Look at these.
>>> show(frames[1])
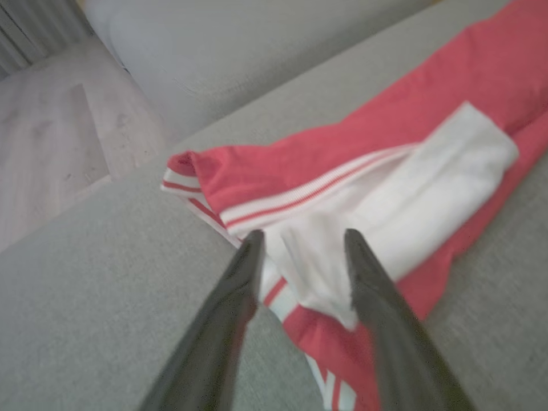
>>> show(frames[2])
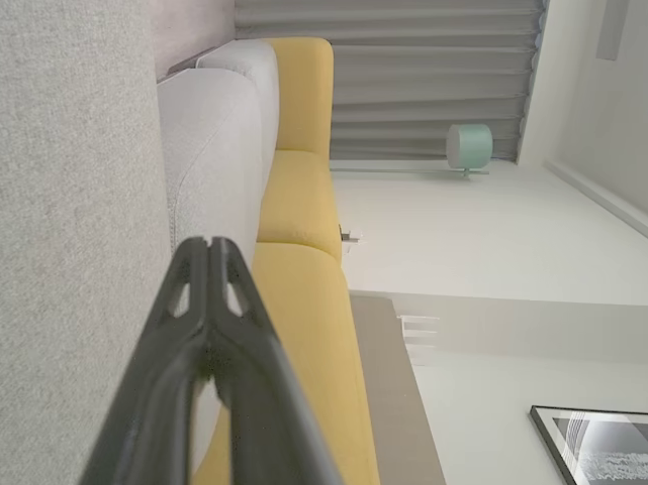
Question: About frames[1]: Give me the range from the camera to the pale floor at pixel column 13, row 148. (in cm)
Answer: Depth: 141.3 cm.

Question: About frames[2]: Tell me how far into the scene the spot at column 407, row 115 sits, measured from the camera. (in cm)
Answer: 370.9 cm or so.

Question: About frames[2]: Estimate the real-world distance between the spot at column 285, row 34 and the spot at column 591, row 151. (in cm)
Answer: About 209.5 cm apart.

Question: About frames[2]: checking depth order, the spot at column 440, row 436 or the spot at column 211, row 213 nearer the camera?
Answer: The spot at column 211, row 213 is nearer.

